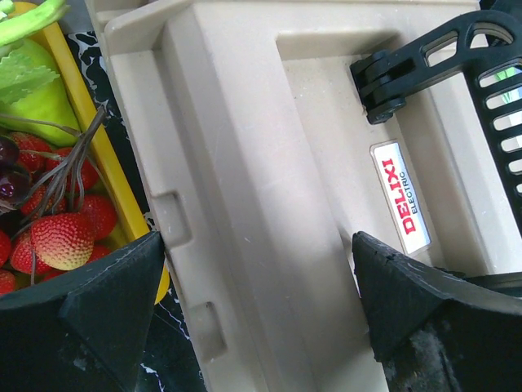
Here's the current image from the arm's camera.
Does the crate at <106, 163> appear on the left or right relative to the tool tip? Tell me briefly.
From what I can see, left.
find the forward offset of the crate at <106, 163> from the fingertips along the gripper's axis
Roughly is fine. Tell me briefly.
It's 8 centimeters.
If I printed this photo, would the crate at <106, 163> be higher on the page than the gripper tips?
Yes.
